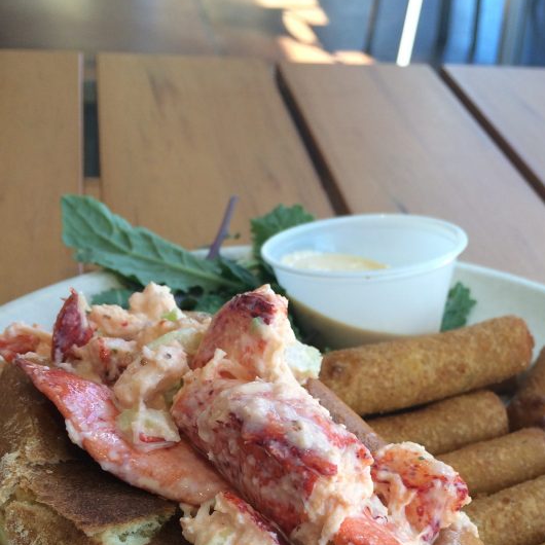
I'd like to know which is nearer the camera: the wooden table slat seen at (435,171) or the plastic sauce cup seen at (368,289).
the plastic sauce cup
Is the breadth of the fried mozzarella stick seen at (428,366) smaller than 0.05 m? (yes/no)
yes
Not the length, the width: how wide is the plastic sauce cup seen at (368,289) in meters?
0.062 m
